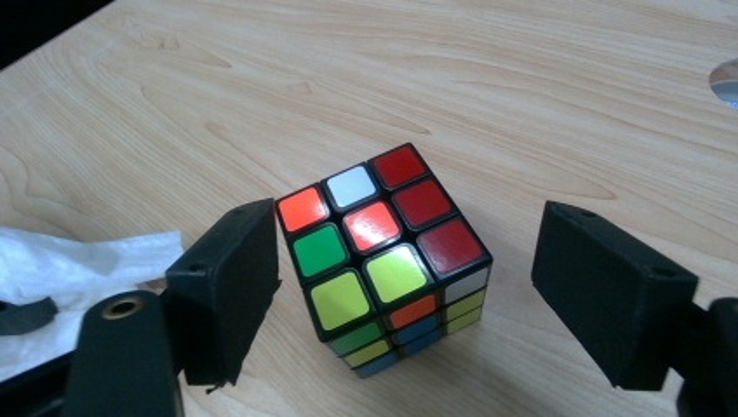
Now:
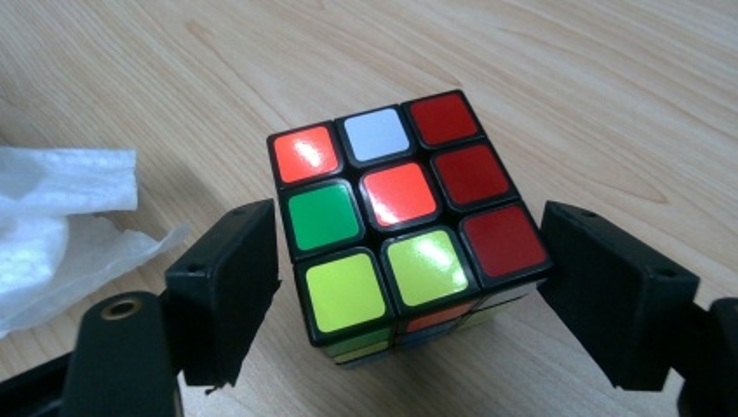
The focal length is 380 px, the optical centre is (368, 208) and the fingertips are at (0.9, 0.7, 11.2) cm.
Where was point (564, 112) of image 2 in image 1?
[518, 138]
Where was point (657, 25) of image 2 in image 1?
[586, 54]
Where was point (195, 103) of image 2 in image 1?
[220, 186]
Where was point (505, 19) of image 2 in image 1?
[459, 73]
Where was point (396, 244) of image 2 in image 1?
[372, 261]
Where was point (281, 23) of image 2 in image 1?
[278, 110]
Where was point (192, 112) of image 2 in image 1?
[218, 194]
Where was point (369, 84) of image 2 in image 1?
[355, 146]
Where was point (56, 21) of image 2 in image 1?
[107, 142]
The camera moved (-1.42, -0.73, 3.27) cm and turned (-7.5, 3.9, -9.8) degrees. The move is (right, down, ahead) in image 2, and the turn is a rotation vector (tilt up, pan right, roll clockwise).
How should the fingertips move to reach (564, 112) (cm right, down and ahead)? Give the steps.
In image 1: (518, 138)
Lens distortion: small
With the camera's turn undone = (518, 138) rotated by (7.5, -3.9, 9.8) degrees = (507, 113)
Shift in x = 507 - 564 = -57 px
Pixels from centre = 507 - 368 = 139 px
Depth = (focal length × move right - pixels from centre × move ahead) / shift = (380 × (-1.42) - 139 × 3.27) / (-57) = (-539.6 - 454.53) / (-57) = -994.13 / (-57) = 17.4 cm
Right of the camera = (x - centre x) × depth / focal length = (564 - 368) × 17.4 / 380 = 9.0 cm
Down from the camera = (y - centre y) × depth / focal length = (112 - 208) × 17.4 / 380 = -4.4 cm
Offset = (right, down, depth) - fingertips = (9.0, -4.4, 17.4) - (0.9, 0.7, 11.2) = (8.1, -5.1, 6.2) cm
Is that point where the fingertips would close? no
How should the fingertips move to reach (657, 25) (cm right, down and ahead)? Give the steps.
In image 1: (586, 54)
Lens distortion: small
With the camera's turn undone = (586, 54) rotated by (7.5, -3.9, 9.8) degrees = (591, 39)
Shift in x = 591 - 657 = -66 px
Pixels from centre = 591 - 368 = 223 px
Depth = (focal length × move right - pixels from centre × move ahead) / shift = (380 × (-1.42) - 223 × 3.27) / (-66) = (-539.6 - 729.21) / (-66) = -1268.81 / (-66) = 19.2 cm
Right of the camera ≈ 14.7 cm
Down from the camera ≈ -9.4 cm
Offset = (right, down, depth) - fingertips = (14.7, -9.4, 19.2) - (0.9, 0.7, 11.2) = (13.8, -10.1, 8.0) cm
Is that point where the fingertips would close? no
